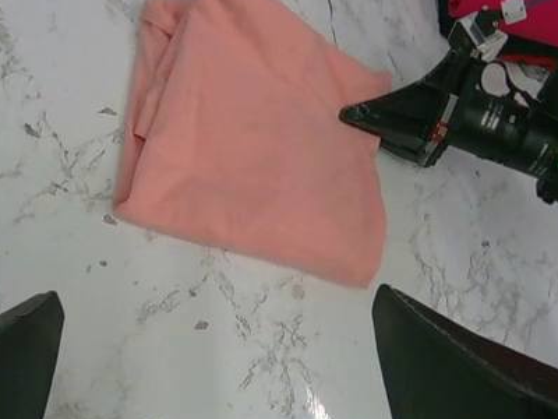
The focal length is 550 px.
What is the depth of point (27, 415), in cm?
12.2
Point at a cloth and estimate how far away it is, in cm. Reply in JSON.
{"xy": [243, 164], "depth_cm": 45.9}
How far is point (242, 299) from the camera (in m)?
0.43
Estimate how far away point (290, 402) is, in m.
0.42
